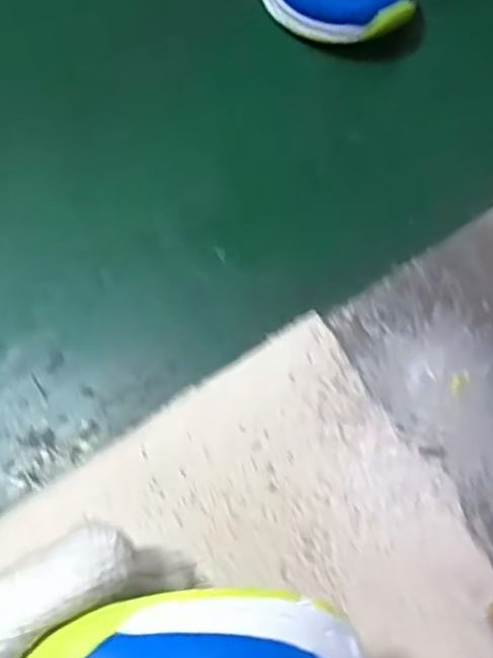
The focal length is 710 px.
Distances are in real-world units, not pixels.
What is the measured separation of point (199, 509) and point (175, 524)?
0.043 ft

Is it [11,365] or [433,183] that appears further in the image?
[433,183]

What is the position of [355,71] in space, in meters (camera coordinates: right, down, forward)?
(0.067, -0.161, 0.459)

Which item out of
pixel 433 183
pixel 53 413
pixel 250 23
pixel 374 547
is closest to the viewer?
pixel 374 547

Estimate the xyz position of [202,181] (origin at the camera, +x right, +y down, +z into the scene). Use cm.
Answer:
(-2.7, -8.7, 42.7)

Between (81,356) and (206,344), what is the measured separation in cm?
6.8

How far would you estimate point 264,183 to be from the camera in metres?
0.426

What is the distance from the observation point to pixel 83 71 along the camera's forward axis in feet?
1.547

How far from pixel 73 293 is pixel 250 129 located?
152mm

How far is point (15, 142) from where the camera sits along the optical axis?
0.434 metres

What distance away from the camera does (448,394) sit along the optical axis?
0.347 metres

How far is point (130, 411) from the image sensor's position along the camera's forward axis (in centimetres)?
37.2

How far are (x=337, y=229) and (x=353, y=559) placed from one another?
18.6 cm

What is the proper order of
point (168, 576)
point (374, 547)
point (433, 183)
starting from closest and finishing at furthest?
point (168, 576) < point (374, 547) < point (433, 183)

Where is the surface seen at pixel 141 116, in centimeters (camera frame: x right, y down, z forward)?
(-6.8, -13.4, 45.2)

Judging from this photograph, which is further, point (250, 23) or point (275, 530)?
point (250, 23)

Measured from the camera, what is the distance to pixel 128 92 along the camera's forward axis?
1.516 feet

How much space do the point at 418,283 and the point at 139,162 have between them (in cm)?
18.2

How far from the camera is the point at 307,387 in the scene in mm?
340

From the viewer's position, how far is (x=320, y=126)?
44.3 centimetres

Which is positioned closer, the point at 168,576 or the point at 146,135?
the point at 168,576

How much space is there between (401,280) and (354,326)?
0.035 metres

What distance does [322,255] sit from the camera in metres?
0.404
